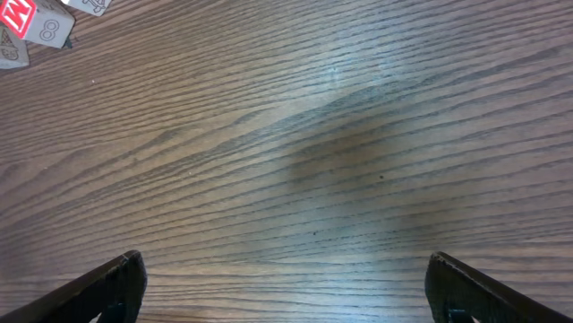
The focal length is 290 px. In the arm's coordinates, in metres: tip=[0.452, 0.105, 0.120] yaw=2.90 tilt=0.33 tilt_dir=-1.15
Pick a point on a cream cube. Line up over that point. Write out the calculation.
Cream cube: at (16, 57)
Spot straight below the gripper: (320, 179)
Gap right in the picture ≈ -0.272 m
Gap up in the picture ≈ 0.097 m
Picture right, in the arm's axes = (cos(yaw), sin(yaw)) = (cos(2.90), sin(2.90)) = (-0.971, 0.239)
Picture up, in the arm's axes = (-sin(yaw), cos(yaw)) = (-0.239, -0.971)
Move = gap right · picture right + gap up · picture up = -0.272 · (-0.971, 0.239) + 0.097 · (-0.239, -0.971) = (0.241, -0.159) m
Goal = tip + move = (0.452, 0.105) + (0.241, -0.159) = (0.693, -0.054) m
Distance to move = √(0.241² + (-0.159)²) = 0.289 m
Already lined up (within 0.02 m)? 0.289 ≥ 0.02, so no
